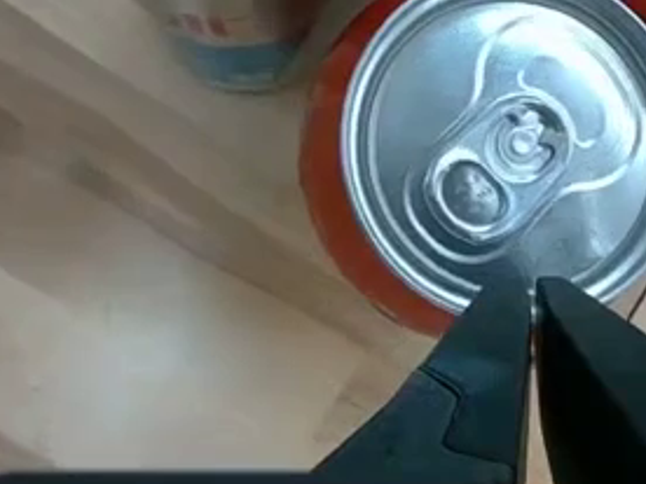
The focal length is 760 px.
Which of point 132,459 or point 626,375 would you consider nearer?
point 626,375

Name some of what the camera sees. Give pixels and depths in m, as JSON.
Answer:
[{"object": "orange can", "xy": [518, 169], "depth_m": 0.112}]

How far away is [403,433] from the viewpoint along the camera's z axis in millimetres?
65

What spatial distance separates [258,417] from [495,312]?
20.0cm

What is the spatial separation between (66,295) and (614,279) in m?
0.21

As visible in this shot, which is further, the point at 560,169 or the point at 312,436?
the point at 312,436

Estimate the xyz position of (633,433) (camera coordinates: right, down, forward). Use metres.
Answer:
(0.026, 0.016, 0.061)

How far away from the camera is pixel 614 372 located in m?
0.07

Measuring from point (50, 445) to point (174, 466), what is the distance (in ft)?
0.13

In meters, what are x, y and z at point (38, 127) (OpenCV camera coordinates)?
(-0.093, -0.039, 0.276)

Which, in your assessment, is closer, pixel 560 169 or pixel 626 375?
pixel 626 375

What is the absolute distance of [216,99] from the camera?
0.23m

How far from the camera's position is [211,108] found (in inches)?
9.12

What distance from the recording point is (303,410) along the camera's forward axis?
0.916 feet

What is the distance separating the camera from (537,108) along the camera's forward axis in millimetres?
113

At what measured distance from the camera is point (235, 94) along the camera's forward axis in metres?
0.23

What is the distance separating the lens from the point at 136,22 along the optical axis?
23.0cm

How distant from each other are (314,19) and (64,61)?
0.13 metres
